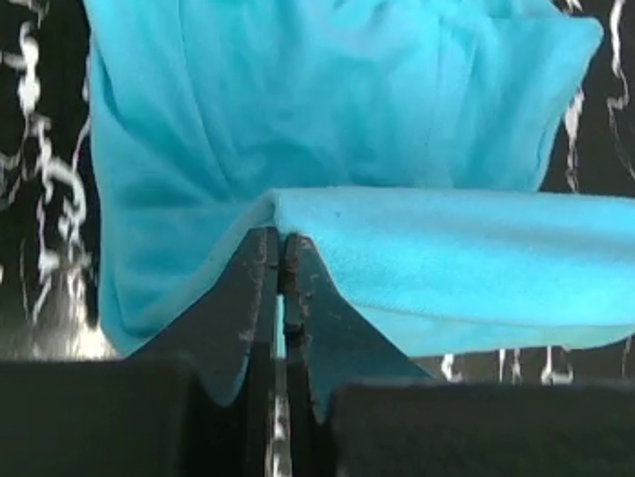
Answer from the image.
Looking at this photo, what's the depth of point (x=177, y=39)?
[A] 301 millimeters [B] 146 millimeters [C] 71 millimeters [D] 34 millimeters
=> [A] 301 millimeters
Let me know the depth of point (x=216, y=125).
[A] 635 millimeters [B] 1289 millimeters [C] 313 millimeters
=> [C] 313 millimeters
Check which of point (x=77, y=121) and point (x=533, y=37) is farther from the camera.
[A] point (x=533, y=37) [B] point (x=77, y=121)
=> [A] point (x=533, y=37)
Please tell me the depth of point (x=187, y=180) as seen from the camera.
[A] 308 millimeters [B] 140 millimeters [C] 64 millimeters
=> [A] 308 millimeters
